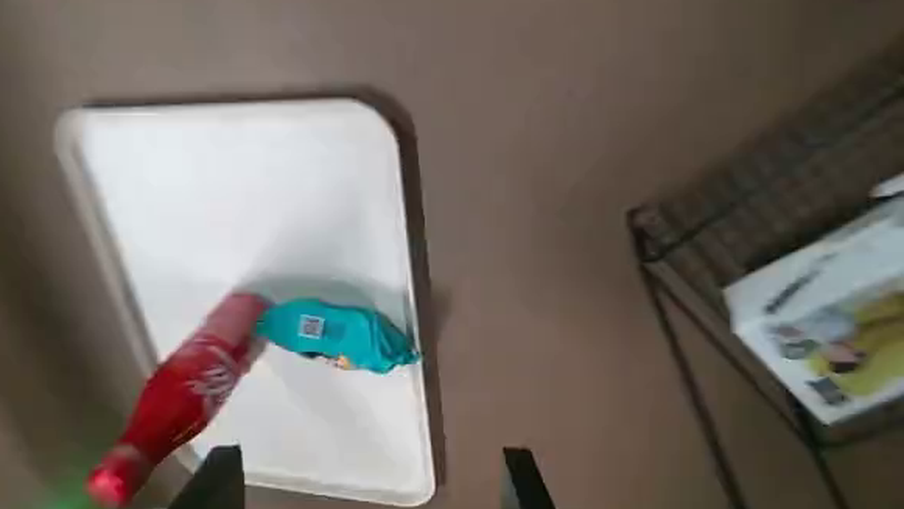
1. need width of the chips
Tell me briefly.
Just about 0.039 meters.
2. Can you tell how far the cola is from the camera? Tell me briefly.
About 0.387 meters from the camera.
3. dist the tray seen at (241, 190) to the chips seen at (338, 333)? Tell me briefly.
They're about 0.128 meters apart.
